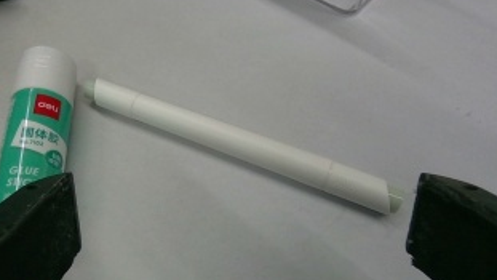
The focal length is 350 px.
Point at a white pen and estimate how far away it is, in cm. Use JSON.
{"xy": [341, 181], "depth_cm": 13.7}
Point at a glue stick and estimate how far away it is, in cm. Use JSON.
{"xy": [32, 157], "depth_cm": 13.0}
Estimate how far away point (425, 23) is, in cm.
19.1
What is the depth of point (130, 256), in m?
0.135
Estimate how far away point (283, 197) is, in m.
0.145
